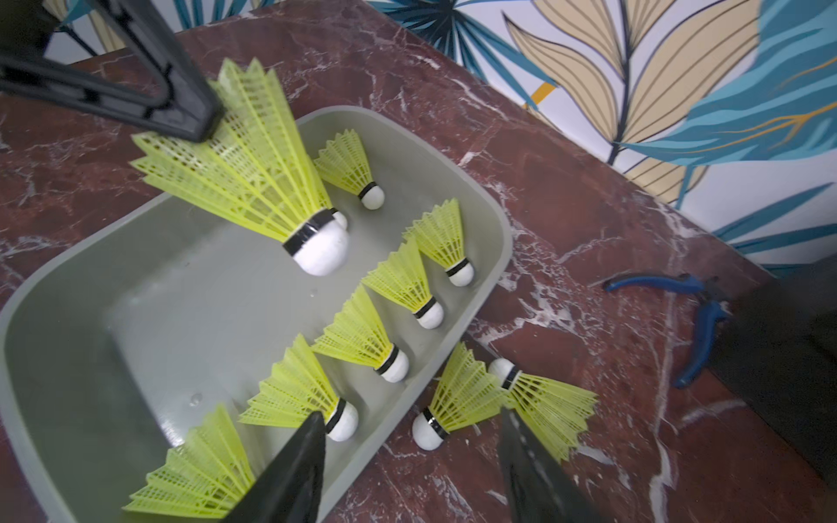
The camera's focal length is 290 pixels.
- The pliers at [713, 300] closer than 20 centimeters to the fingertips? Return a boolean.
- False
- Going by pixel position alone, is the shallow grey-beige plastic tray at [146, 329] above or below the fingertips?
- The shallow grey-beige plastic tray at [146, 329] appears above the fingertips in the photo.
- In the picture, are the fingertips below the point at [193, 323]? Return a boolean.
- True.
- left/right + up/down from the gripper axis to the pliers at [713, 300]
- Go 33.3 centimeters right and 9.7 centimeters down.
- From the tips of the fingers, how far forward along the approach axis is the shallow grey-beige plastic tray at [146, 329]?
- Roughly 13.9 centimeters.
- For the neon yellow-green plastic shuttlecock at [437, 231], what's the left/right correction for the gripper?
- Probably 2.3 centimeters right.
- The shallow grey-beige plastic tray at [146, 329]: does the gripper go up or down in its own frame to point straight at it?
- Go down.
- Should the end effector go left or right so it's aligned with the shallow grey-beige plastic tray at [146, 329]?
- Left, I think.
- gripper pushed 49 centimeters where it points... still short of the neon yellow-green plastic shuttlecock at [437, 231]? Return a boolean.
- False
